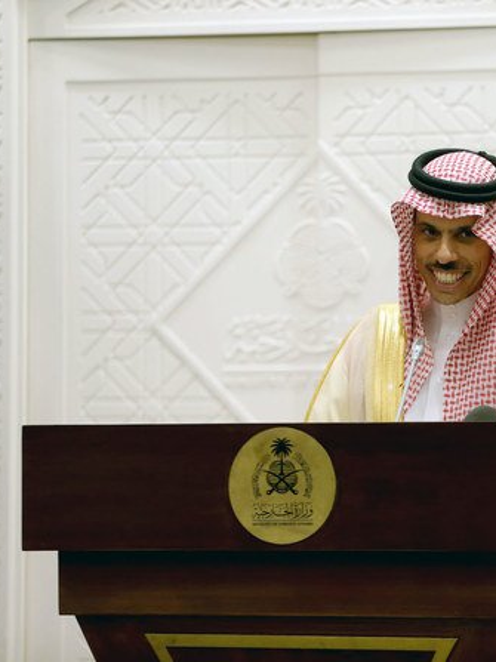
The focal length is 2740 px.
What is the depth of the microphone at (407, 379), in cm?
493.8
